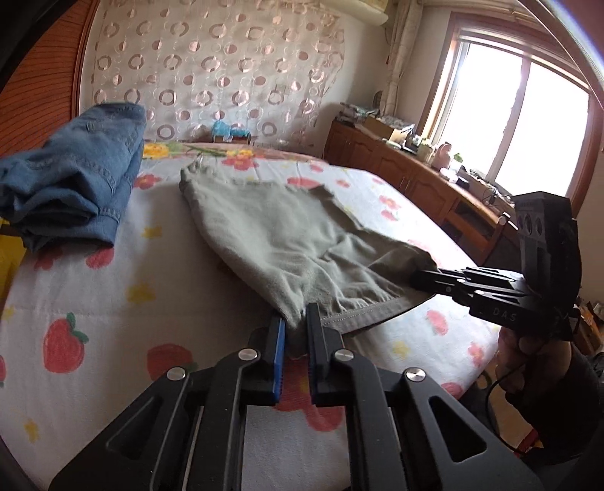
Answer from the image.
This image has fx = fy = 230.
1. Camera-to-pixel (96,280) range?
Relative to the camera, pixel (96,280) sits at a depth of 0.157 m.
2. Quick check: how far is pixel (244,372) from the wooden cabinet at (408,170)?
From pixel (244,372) to the wooden cabinet at (408,170) it is 1.759 m.
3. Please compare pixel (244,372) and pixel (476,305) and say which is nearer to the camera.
Between pixel (244,372) and pixel (476,305), the one closer to the camera is pixel (244,372).
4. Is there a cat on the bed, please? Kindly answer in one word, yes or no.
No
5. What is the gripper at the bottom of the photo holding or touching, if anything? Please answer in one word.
Garment
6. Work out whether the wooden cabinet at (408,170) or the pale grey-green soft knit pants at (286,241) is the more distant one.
From the camera's viewpoint, the farther of the wooden cabinet at (408,170) and the pale grey-green soft knit pants at (286,241) is the wooden cabinet.
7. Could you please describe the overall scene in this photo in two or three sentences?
A bright bedroom has a bed covered with a white sheet printed with strawberries and flowers, and a folded pair of blue jeans and a grey-green garment lie on it. Black gripper jaws are at the edge of the garment in the foreground, while a person's hand holds another black gripper on the right. Behind the bed are a patterned curtain, a large window and a long wooden cabinet with various items on top.
